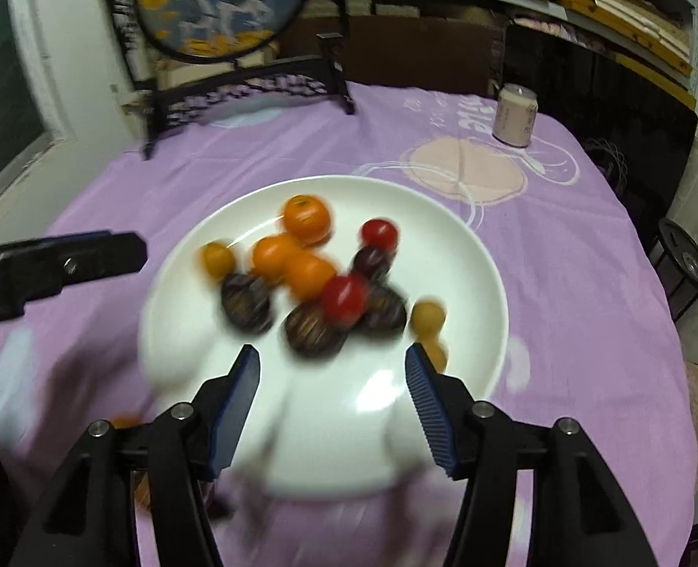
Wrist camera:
how far apart the point at 426,479 and the point at 386,380
A) 7.1 centimeters
B) 4.6 centimeters
C) 3.0 centimeters
A
how far apart the point at 134,46 and the point at 396,465
A) 66.3 centimeters
B) 109.7 centimeters
A
how far apart the point at 120,108 and the point at 232,332
A) 148.4 centimeters
B) 68.8 centimeters
C) 101.0 centimeters
D) 217.9 centimeters
A
So how far away from us is the point at 386,380 in this picture?
A) 37.5 centimeters
B) 19.1 centimeters
B
Which is the far one, the point at 134,46 or the point at 232,332?
A) the point at 134,46
B) the point at 232,332
A
Which is more close to camera, the point at 120,108 or the point at 426,479?
A) the point at 426,479
B) the point at 120,108
A
